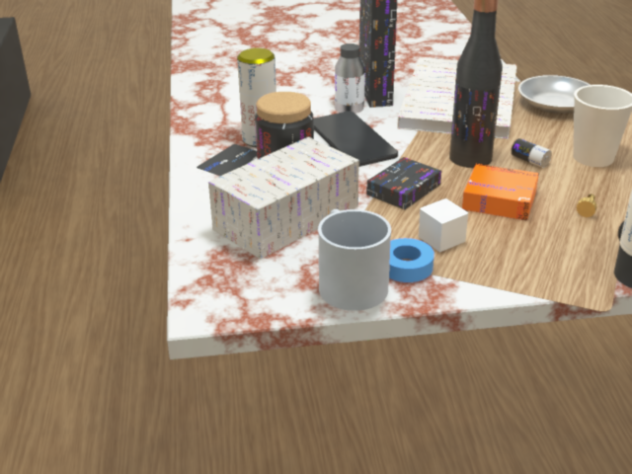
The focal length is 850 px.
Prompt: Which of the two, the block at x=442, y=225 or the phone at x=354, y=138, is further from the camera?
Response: The phone is the farther one.

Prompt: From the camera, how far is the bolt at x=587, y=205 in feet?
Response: Around 3.5 feet.

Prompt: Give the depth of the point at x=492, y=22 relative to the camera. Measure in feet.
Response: I'd estimate 3.5 feet.

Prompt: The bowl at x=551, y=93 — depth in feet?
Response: I'd say 4.5 feet.

